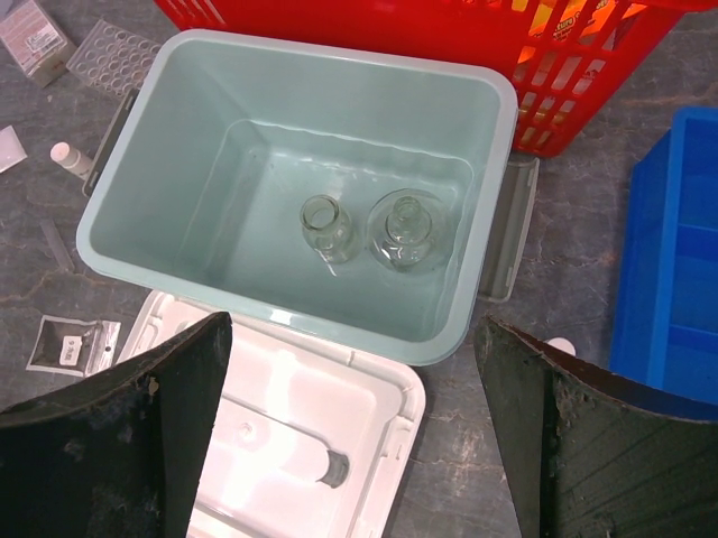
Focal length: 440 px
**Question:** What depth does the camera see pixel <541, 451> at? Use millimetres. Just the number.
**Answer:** 98

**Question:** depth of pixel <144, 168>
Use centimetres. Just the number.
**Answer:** 36.0

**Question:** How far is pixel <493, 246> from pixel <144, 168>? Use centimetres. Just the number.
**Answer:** 28.3

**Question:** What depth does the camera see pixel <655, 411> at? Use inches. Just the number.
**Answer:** 2.7

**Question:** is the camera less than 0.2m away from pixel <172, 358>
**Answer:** Yep

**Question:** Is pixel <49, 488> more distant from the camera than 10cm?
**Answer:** Nope

